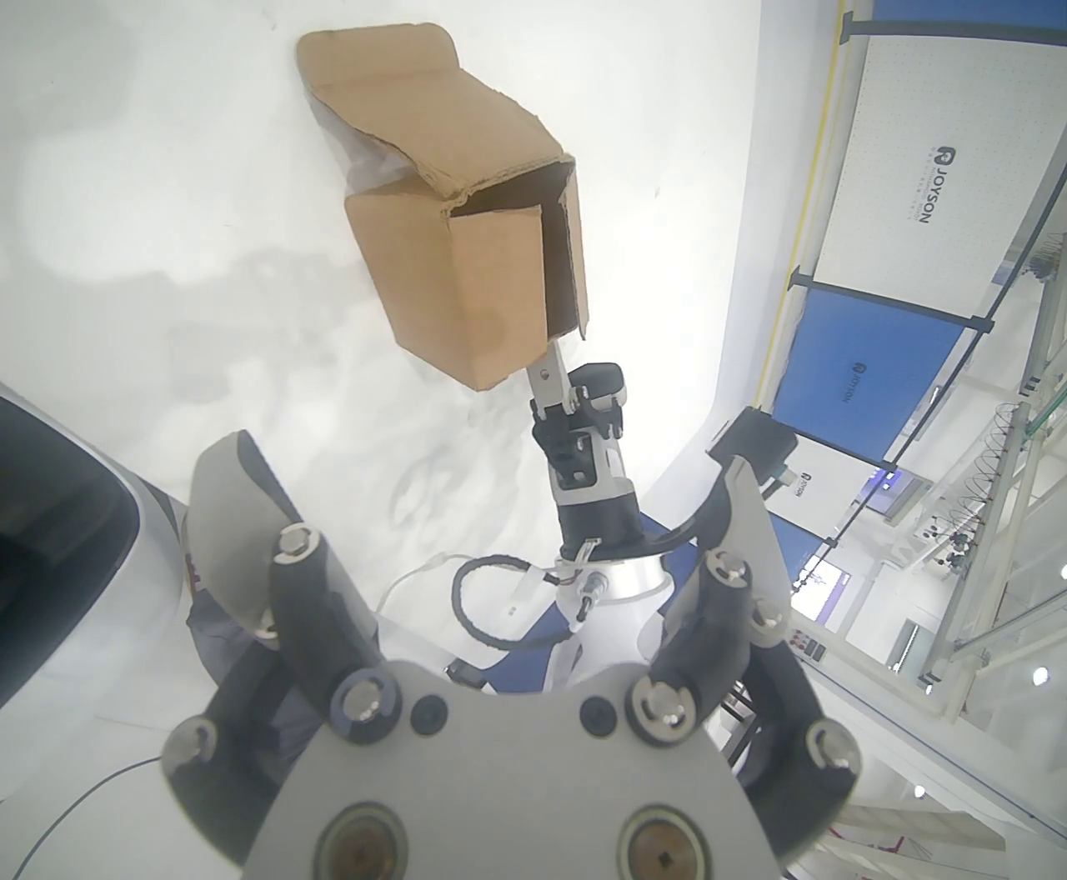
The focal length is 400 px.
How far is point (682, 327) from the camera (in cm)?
50.9
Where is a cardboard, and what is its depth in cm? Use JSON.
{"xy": [472, 246], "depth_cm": 15.4}
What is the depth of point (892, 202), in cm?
212.3
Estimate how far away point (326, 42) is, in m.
0.15
